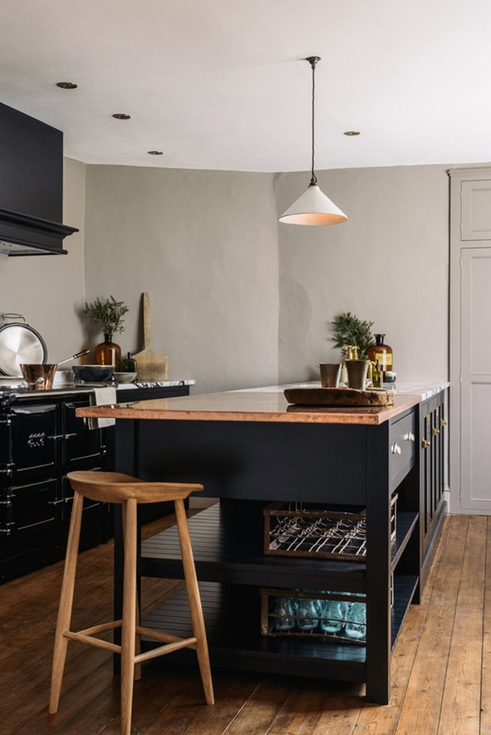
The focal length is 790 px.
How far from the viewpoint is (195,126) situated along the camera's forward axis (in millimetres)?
4703

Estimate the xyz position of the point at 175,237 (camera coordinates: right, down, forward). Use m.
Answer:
(-0.53, -1.00, 6.02)

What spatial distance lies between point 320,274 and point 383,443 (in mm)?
3546

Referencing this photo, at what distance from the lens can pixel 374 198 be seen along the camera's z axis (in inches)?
226

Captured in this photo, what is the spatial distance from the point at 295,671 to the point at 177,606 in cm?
60

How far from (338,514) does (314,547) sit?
0.16m

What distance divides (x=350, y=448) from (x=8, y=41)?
2286mm

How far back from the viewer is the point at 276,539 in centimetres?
267

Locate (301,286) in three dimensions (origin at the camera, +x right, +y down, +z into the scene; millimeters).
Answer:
(420, -614, 5914)

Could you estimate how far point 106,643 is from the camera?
2319mm

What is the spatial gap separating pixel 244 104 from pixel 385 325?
212 cm

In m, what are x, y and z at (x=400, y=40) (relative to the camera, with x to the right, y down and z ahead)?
(0.67, -1.40, 3.34)

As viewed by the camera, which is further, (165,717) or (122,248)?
(122,248)

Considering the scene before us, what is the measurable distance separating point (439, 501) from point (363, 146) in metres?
2.33

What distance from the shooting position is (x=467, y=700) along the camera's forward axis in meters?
2.50

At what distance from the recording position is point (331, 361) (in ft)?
19.5

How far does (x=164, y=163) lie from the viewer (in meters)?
5.68

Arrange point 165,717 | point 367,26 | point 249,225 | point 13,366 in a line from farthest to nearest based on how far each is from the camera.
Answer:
point 249,225
point 13,366
point 367,26
point 165,717

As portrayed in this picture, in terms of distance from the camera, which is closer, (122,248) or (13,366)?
(13,366)

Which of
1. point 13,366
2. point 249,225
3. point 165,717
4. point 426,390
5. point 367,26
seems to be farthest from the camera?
point 249,225

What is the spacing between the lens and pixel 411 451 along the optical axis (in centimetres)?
340

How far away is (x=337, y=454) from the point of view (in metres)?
2.50

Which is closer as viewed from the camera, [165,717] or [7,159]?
[165,717]
